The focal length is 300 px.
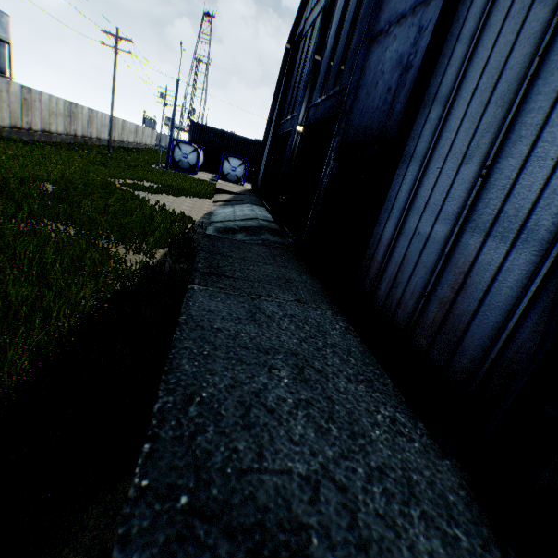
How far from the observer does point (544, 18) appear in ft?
11.1

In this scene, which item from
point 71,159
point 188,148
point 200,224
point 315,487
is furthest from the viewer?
point 188,148

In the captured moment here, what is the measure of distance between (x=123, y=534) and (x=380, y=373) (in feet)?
11.4

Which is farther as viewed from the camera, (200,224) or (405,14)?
(200,224)

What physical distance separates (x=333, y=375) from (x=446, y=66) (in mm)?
5301

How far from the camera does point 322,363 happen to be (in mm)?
4192

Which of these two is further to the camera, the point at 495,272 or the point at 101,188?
the point at 101,188

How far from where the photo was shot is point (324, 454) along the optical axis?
2.81 m

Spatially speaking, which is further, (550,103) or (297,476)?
(550,103)

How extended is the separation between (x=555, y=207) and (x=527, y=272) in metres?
0.67

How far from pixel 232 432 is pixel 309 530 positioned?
968 mm

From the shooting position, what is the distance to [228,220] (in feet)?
44.9

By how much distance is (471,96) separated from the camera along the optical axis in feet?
13.8

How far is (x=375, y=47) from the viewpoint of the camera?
7596 mm

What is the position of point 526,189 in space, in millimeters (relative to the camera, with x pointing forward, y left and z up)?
(3240, -2717, 982)

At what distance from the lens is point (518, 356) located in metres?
3.02

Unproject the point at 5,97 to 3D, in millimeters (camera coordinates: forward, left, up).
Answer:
(19039, 17748, 11777)

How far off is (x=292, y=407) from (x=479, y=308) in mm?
2501

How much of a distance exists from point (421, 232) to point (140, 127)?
56.8 m

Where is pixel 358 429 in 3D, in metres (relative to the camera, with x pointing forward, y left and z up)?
(3.22, -0.87, -1.62)

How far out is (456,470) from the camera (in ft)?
9.99

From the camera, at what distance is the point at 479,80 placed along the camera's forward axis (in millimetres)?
4140

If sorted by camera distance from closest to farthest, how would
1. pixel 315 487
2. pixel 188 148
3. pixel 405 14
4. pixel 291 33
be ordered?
pixel 315 487 < pixel 405 14 < pixel 291 33 < pixel 188 148
